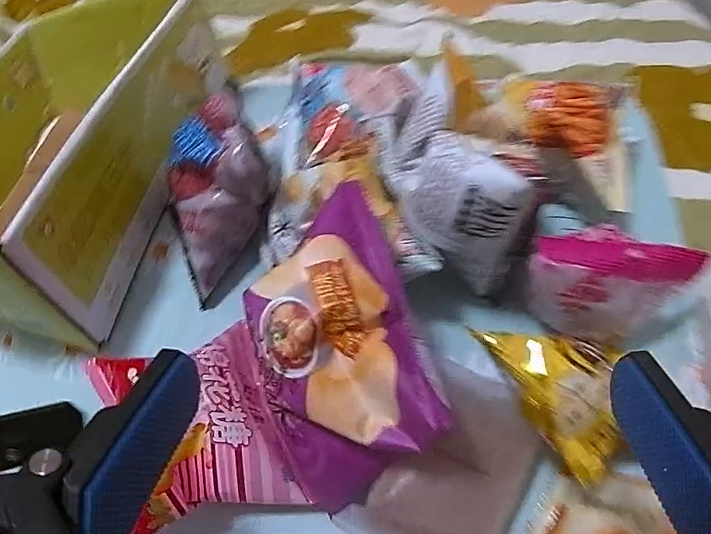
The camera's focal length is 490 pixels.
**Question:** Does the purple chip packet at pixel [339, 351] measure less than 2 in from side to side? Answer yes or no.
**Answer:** No

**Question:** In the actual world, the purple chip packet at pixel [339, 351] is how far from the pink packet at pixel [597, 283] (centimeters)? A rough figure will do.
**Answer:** Straight line: 12 cm.

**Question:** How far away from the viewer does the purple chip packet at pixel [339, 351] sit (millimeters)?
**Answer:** Maybe 199 mm.

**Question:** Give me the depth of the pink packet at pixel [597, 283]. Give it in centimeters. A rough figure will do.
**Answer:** 22 cm from the camera.

